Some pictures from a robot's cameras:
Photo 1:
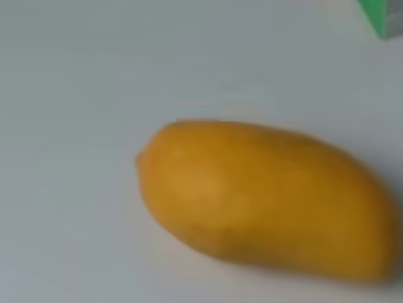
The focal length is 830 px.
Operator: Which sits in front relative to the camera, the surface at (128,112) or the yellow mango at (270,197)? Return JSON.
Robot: {"estimate": "yellow mango at (270,197)"}
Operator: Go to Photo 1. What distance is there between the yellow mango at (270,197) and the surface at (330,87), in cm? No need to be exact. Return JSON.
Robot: {"estimate_cm": 10}
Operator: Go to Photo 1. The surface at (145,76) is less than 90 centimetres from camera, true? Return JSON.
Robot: {"estimate": true}
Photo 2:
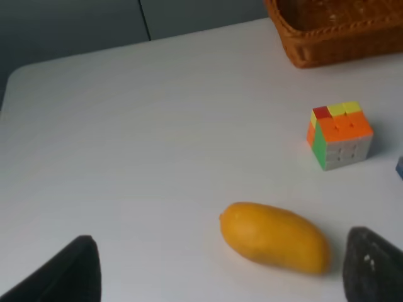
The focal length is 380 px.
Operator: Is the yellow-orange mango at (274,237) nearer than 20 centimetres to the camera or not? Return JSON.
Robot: {"estimate": false}
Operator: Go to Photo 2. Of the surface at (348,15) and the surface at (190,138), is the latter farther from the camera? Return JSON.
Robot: {"estimate": false}
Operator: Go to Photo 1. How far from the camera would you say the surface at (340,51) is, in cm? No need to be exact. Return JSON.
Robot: {"estimate_cm": 43}
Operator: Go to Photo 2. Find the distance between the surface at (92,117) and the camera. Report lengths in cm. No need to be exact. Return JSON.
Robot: {"estimate_cm": 57}
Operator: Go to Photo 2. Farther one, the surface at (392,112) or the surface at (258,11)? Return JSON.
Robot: {"estimate": "surface at (258,11)"}
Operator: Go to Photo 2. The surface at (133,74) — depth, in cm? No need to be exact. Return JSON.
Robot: {"estimate_cm": 62}
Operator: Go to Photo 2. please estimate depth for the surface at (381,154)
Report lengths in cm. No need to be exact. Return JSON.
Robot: {"estimate_cm": 48}
